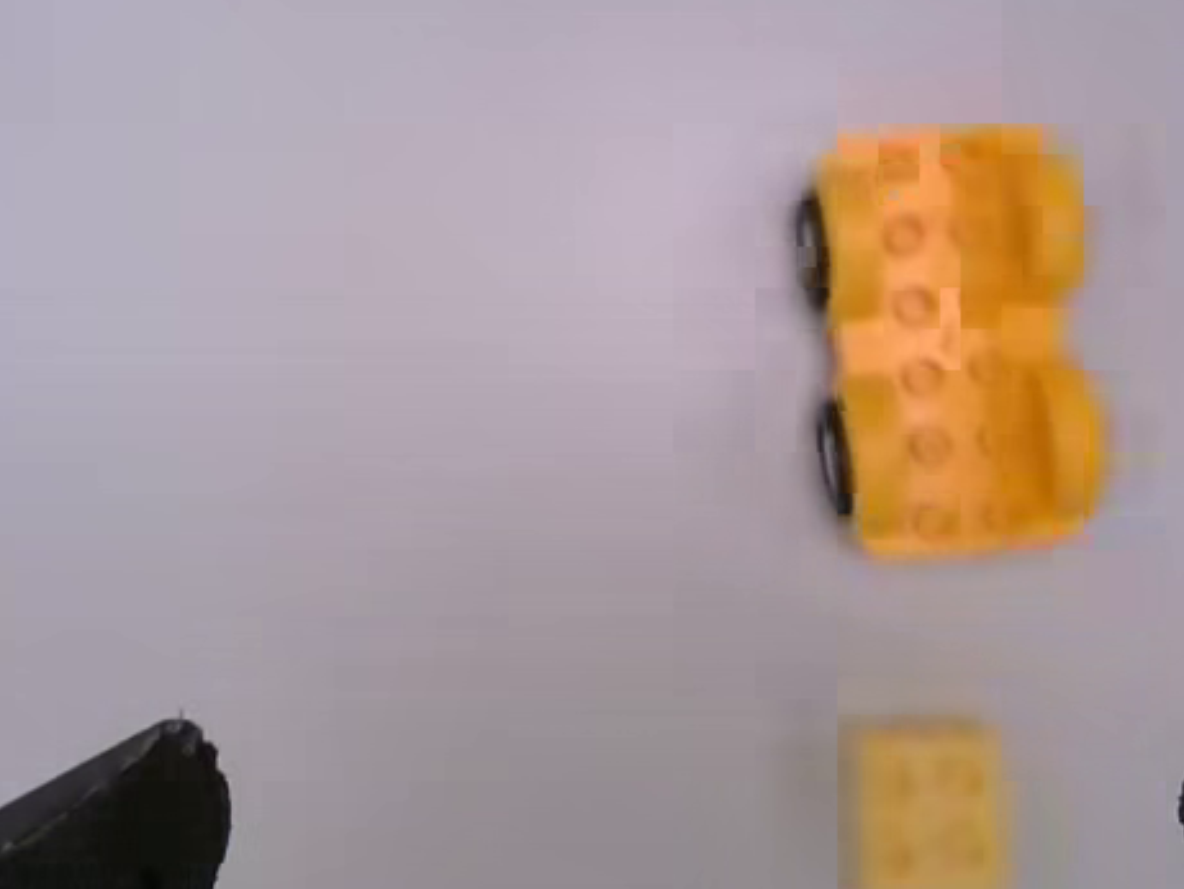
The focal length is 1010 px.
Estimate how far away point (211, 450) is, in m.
0.24
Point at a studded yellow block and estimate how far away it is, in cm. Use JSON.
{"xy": [928, 820], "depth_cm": 22.4}
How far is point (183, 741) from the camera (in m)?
0.09
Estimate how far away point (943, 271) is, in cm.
22.2
